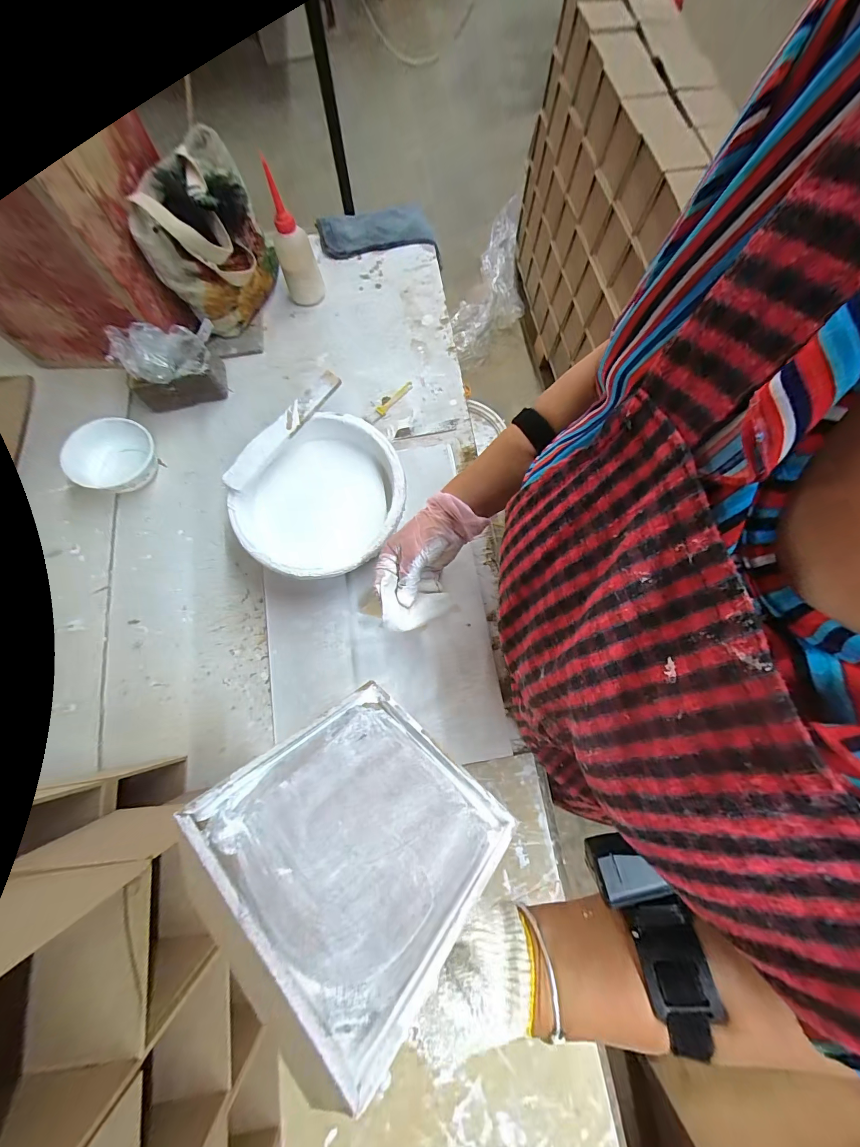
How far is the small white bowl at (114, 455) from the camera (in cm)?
54.3
